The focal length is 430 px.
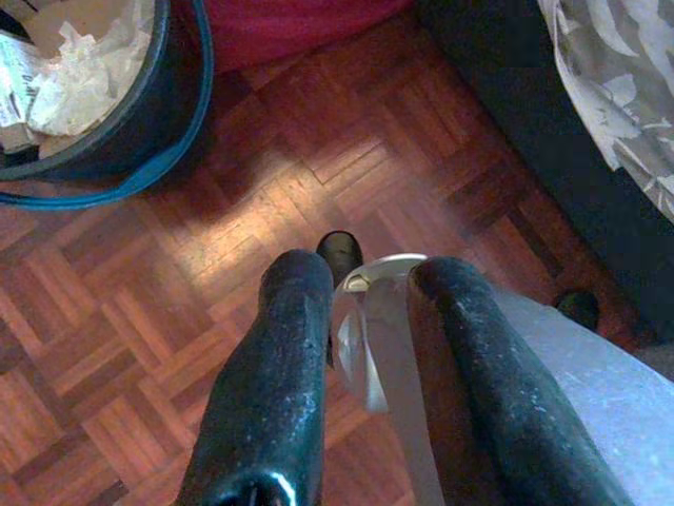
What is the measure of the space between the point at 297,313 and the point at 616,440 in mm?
79

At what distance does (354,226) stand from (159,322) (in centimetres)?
32.0

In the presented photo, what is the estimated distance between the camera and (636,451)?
90 mm

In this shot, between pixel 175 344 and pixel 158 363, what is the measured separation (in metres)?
0.038

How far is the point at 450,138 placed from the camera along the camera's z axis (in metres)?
0.627

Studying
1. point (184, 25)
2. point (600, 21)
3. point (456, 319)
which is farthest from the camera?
point (184, 25)

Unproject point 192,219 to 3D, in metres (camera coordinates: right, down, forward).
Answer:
(-0.214, -0.050, 0.622)

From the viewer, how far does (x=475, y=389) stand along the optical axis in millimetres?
61

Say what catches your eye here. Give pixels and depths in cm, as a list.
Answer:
- parquet floor (137,347): 62.1 cm

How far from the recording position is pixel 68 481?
61.4cm

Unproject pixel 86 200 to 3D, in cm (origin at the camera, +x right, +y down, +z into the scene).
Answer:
(-26.1, -5.5, 43.6)

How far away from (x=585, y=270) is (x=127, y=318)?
683 millimetres

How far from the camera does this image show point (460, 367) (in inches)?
2.57

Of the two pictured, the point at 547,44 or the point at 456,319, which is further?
the point at 547,44

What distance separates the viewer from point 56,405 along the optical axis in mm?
616

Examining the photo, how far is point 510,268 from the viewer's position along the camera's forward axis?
62.5 centimetres

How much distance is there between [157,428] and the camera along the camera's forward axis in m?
0.620

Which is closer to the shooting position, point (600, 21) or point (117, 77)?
point (600, 21)
